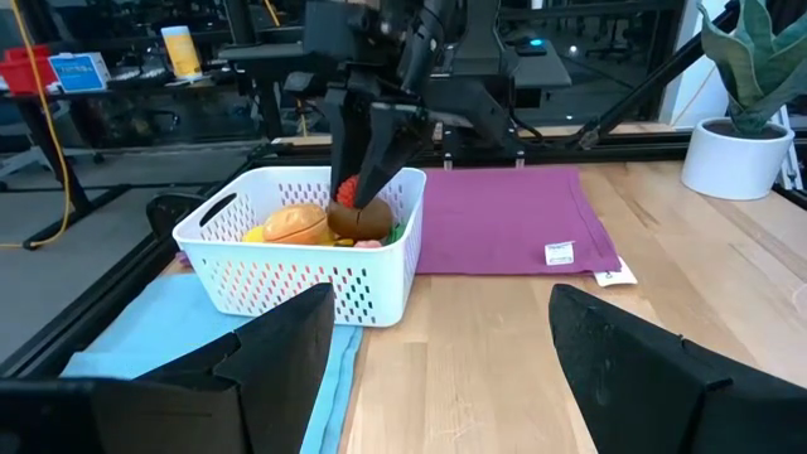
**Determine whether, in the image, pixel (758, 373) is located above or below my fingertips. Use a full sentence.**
In the image, pixel (758, 373) is below the fingertips.

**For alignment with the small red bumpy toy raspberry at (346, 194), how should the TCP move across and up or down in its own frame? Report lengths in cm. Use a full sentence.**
In the gripper's frame, pointing the fingers straight at the small red bumpy toy raspberry at (346, 194) calls for a shift of 5.9 centimeters left and 2.8 centimeters down.

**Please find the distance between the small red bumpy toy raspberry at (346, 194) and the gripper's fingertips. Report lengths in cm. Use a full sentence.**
The distance separating the small red bumpy toy raspberry at (346, 194) from the fingertips is 22.8 centimeters.

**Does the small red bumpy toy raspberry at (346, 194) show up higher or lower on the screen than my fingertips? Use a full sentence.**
The small red bumpy toy raspberry at (346, 194) is higher in the picture.

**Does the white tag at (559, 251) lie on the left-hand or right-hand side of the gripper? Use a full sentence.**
To reach the white tag at (559, 251), the hand has to go right.

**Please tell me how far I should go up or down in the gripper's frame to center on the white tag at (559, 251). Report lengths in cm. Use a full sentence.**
The TCP, moving up or down in the gripper's own frame to center on the white tag at (559, 251), needs to go 9.7 centimeters down.

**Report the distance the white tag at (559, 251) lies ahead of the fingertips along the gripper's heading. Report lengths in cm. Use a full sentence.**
Only counting the approach direction, the white tag at (559, 251) is forward of the fingertip plane by 26.6 centimeters.

